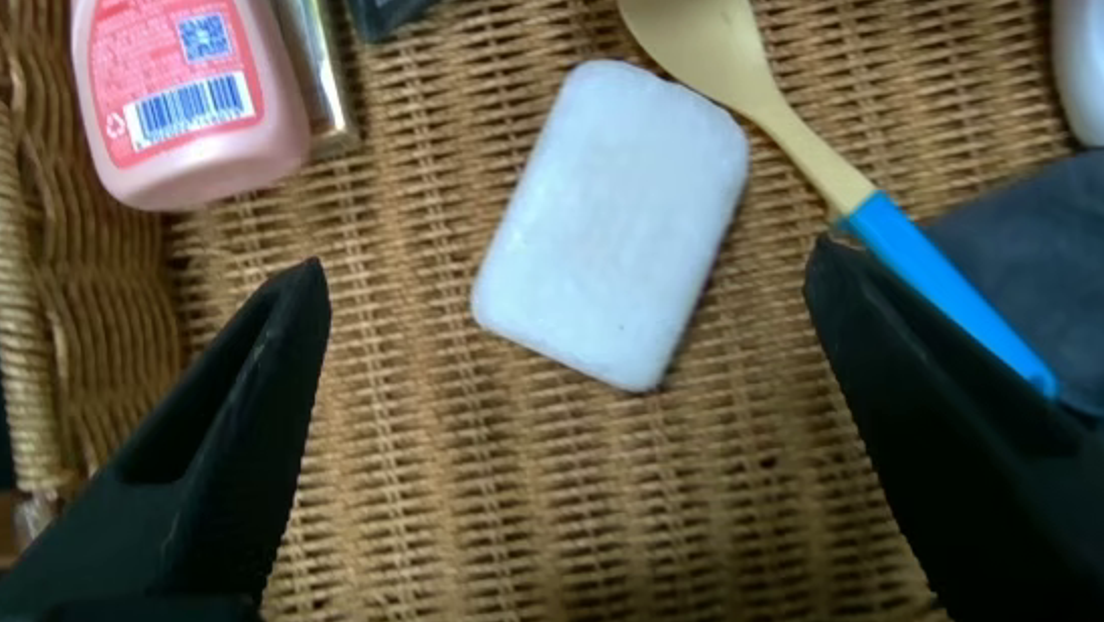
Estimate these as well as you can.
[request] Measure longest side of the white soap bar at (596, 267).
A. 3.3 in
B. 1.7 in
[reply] A
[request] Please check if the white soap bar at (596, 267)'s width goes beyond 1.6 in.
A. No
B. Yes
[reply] B
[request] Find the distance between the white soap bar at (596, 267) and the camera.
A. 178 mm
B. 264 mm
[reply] A
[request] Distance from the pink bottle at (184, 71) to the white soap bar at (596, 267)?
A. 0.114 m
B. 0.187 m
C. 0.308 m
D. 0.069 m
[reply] A
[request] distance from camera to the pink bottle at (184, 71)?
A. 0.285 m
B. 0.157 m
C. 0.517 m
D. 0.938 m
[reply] B
